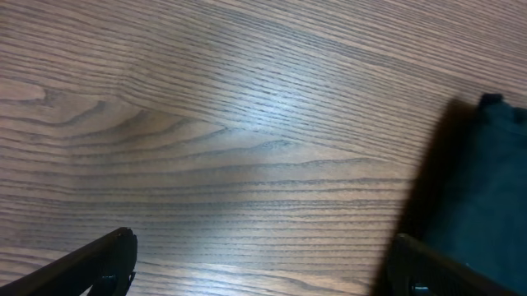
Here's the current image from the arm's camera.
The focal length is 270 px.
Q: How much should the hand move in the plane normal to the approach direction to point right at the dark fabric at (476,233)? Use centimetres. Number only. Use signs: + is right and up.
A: (18.5, -9.5)
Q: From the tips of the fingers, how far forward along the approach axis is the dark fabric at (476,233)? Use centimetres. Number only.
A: 10.4
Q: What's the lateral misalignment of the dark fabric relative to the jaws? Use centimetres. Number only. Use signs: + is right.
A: 18.5
